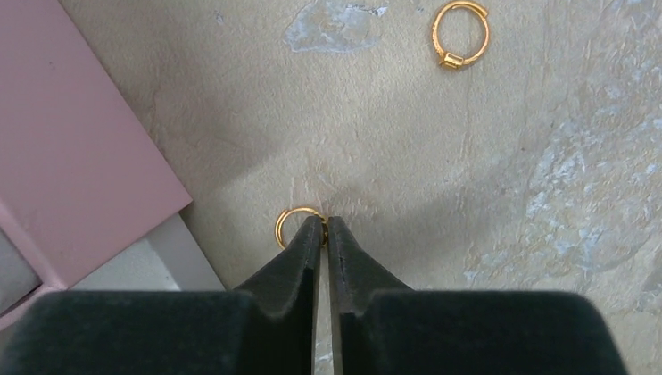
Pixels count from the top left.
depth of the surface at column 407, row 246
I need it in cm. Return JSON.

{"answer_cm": 16}

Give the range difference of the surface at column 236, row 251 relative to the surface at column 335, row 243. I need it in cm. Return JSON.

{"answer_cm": 4}

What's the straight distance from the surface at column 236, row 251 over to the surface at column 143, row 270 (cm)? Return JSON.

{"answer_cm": 3}

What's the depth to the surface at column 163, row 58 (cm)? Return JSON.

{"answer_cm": 14}

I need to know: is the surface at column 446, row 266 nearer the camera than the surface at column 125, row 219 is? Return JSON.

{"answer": false}

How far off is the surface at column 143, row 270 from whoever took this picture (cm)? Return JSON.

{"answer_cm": 14}

